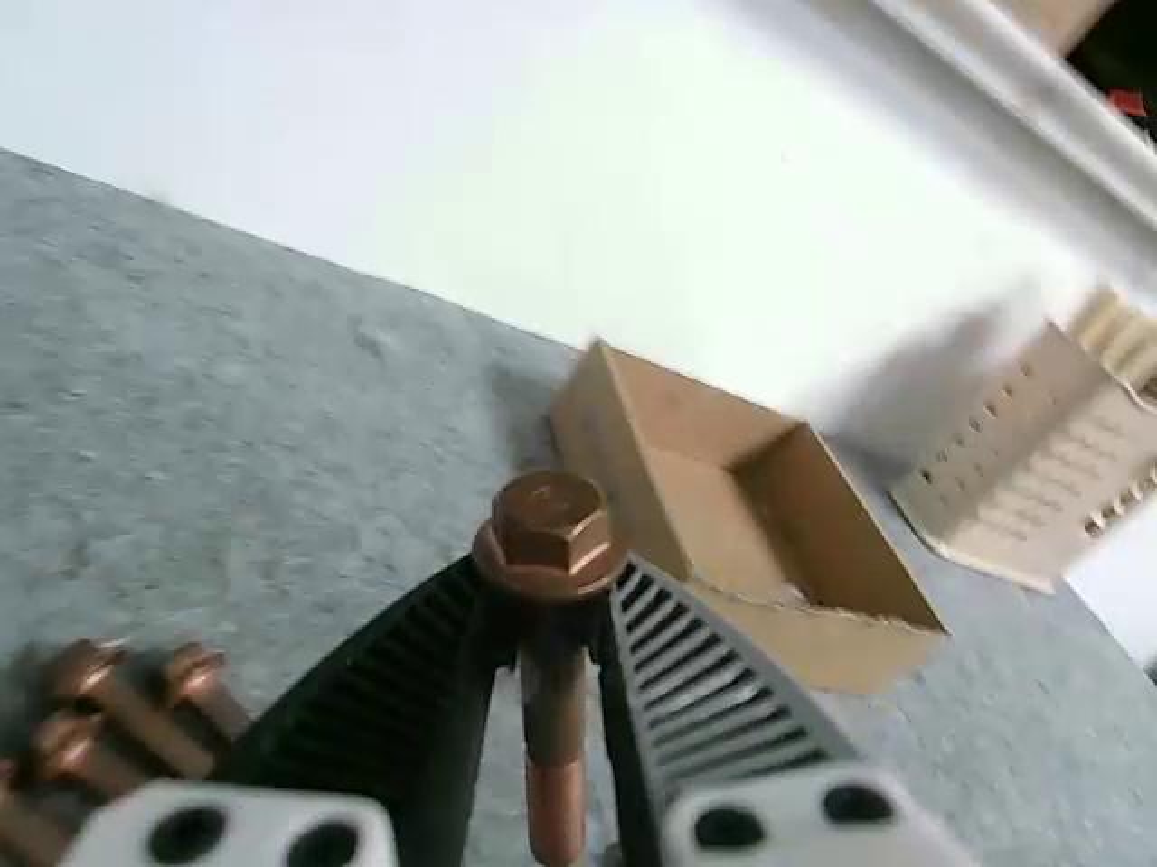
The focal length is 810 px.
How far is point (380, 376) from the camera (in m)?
0.40
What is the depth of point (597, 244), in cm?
49.7
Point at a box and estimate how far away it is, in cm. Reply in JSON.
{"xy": [725, 488], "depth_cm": 50.0}
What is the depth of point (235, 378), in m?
0.34
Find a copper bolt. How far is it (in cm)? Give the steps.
Position in the image: (82, 672)
Endpoints: (60, 656), (209, 752)
Size in the image = √((209 − 60)² + (752 − 656)²) = 177 px
Actual size ≈ 4.4 cm
Depth = focal length × actual size / size in the image = 810 × 4.4 / 177 = 20.1 cm
